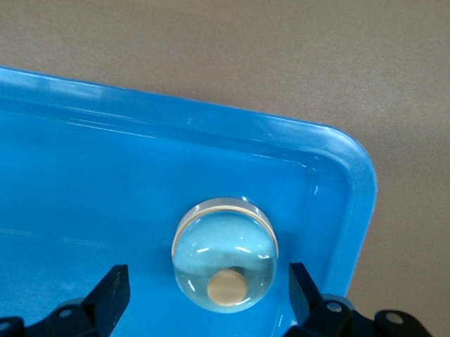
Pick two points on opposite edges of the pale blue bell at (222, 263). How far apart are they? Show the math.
Physical size ≈ 6.2 cm
Edges: (213, 311), (235, 198)
Size in pixels = √((235 - 213)² + (311 - 198)²) = 115 px
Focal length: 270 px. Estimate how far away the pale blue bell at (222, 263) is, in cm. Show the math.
Depth = focal length × physical size / size in pixels = 270 × 6.2 / 115 = 14.6 cm
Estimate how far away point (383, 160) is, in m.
0.16
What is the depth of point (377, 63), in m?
0.15
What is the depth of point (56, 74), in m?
0.15
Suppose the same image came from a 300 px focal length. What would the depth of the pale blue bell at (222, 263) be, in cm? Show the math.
Depth = focal length × physical size / size in pixels = 300 × 6.2 / 115 = 16.2 cm
